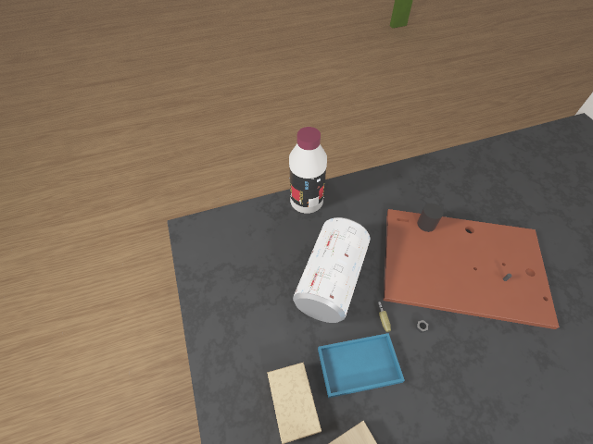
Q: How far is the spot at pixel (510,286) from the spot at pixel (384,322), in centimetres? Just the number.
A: 17.9
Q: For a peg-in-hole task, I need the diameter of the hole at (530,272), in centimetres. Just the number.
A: 1.2
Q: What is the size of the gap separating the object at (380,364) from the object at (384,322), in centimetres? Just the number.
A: 0.4
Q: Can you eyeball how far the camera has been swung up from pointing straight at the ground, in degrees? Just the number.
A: 35
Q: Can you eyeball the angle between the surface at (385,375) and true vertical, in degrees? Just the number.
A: 90
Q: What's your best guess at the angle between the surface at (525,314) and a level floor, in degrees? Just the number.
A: 0
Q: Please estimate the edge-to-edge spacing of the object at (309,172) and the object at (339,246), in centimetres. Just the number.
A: 4.9
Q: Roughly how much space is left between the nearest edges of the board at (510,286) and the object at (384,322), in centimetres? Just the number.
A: 0.7
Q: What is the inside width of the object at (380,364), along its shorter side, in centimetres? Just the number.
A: 4.9
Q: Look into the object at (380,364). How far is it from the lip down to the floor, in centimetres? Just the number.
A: 0.8
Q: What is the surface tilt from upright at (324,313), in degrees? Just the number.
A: 0
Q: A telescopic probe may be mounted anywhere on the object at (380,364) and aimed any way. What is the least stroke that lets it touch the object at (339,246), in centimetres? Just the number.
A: 2.3
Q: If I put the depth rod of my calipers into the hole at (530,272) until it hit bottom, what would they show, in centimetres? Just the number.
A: 0.4
